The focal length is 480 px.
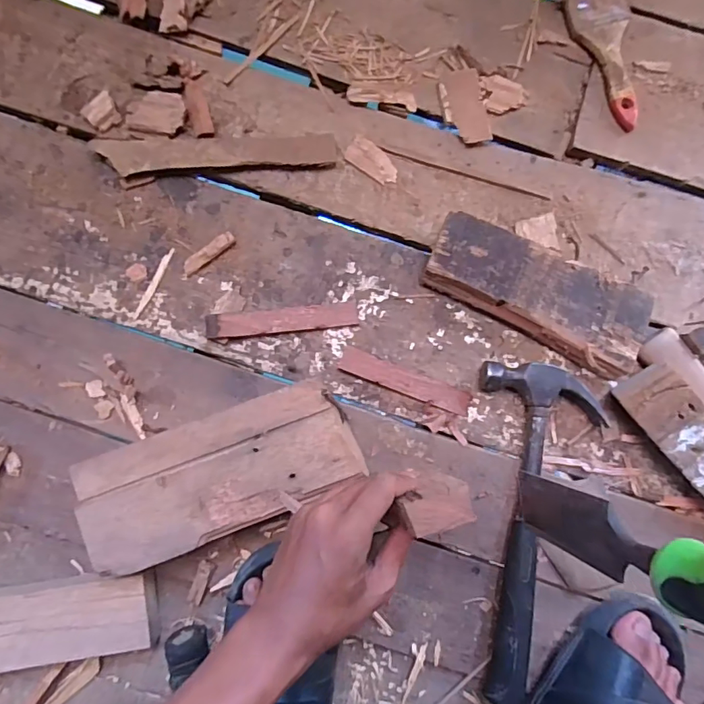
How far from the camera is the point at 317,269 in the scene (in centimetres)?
50.5

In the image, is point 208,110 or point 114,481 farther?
point 208,110

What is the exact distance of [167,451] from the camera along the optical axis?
1.442 feet

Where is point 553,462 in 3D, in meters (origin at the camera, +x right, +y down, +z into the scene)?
(0.202, 0.112, 0.487)

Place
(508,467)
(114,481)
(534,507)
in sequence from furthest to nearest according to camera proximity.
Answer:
(508,467), (114,481), (534,507)

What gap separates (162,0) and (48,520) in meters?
0.562

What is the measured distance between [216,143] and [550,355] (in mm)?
414

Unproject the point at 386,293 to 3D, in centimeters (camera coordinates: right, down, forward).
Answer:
(3.6, -6.1, 50.5)

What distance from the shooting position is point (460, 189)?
52.2 cm

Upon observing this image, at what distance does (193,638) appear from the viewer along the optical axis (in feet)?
1.464

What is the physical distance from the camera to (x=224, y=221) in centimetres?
50.9

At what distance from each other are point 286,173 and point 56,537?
43.2 cm

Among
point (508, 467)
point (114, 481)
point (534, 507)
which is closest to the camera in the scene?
point (534, 507)

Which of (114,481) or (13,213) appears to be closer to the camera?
(114,481)

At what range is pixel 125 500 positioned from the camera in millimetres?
422

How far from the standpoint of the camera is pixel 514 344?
1.649 ft

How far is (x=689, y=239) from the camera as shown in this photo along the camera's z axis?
514 millimetres

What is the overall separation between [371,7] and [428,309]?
353mm

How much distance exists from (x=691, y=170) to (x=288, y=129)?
1.435 feet

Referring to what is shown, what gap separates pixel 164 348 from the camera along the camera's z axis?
488 millimetres

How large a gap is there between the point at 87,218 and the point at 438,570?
0.506m

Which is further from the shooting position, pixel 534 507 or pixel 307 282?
pixel 307 282

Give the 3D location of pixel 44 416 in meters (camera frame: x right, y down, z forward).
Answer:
(-0.308, 0.065, 0.485)
